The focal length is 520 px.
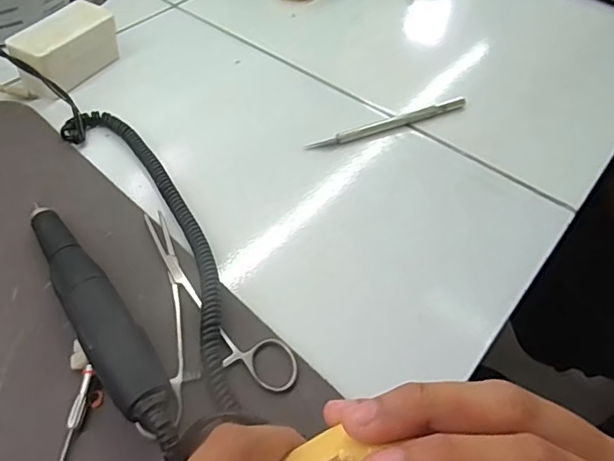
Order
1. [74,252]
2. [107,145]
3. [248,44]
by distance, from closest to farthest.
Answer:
[74,252], [107,145], [248,44]

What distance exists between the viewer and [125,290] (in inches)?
11.23

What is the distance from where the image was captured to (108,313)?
0.827 ft

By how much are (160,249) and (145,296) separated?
0.108 ft

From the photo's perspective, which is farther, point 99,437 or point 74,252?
point 74,252

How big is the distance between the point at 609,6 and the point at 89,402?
22.75 inches

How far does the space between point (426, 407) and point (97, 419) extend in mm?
163

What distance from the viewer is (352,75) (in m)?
0.496

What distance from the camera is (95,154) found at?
0.353m

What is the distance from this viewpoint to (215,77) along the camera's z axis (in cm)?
43.5

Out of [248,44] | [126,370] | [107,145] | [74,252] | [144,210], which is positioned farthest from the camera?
[248,44]

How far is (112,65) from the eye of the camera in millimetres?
424

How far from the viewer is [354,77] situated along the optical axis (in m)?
0.497

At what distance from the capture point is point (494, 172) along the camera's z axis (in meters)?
0.386

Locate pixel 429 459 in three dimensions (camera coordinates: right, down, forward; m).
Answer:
(0.032, 0.062, 0.152)

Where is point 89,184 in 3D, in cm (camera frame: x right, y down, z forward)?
(-14.9, -3.1, 33.4)

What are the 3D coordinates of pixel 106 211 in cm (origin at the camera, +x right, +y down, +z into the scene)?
(-13.1, -1.2, 32.2)

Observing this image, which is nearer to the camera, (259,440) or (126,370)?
(259,440)

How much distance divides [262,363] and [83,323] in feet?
0.303

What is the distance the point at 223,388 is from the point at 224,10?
0.395m

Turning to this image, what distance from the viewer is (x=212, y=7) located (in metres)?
0.508

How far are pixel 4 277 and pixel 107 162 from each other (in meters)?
0.105

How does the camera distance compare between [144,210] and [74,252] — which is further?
[144,210]
